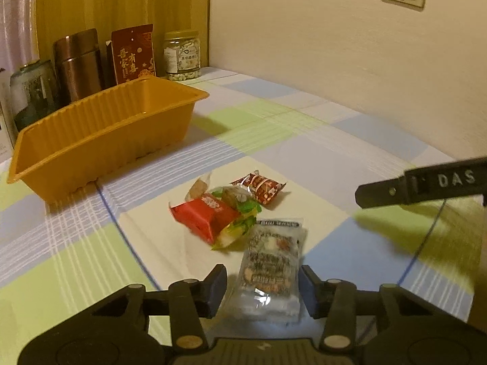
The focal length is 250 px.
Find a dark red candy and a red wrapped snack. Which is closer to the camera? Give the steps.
Dark red candy: pixel (260, 185), depth ≈ 24.1 cm
Red wrapped snack: pixel (203, 216), depth ≈ 18.3 cm
Comparison: 18.3 < 24.1
Closer to the camera: red wrapped snack
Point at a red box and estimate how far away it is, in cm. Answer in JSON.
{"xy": [133, 52], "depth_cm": 44.6}
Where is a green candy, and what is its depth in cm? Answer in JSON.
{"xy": [245, 218], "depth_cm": 19.8}
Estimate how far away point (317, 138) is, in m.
0.359
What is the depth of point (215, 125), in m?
0.374
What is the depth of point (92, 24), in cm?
38.0
